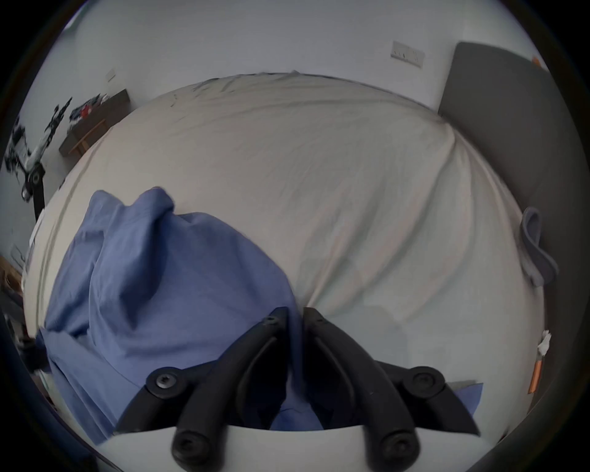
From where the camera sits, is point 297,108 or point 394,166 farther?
point 297,108

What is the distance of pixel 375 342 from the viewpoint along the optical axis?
0.108m

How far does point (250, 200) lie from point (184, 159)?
6.38 inches

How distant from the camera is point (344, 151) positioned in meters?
0.228

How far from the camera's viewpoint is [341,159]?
0.713ft

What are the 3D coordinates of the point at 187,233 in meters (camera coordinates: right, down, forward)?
(-0.103, -0.003, 0.147)

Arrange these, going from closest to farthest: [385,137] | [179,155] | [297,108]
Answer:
1. [179,155]
2. [385,137]
3. [297,108]

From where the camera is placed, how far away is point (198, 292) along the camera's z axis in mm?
128

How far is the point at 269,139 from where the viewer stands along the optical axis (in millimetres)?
242

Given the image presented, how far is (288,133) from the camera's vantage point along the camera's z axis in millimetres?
255

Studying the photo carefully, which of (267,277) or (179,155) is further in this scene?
(179,155)

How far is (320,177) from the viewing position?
19.6 cm

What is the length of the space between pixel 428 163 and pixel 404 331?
282mm

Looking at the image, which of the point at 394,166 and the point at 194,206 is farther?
the point at 394,166

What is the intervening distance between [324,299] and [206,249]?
110 mm

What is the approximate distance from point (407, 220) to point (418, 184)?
8.1cm

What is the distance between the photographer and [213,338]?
0.109m

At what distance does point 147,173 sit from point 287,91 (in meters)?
0.456

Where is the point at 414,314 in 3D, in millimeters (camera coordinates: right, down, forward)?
(101, 67, 117)

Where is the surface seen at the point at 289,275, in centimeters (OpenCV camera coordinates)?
(-0.5, 3.1, 13.6)

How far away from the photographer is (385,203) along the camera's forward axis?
17.8 centimetres

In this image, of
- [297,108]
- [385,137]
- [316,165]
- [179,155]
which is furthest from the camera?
[297,108]

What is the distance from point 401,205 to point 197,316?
23.3 centimetres
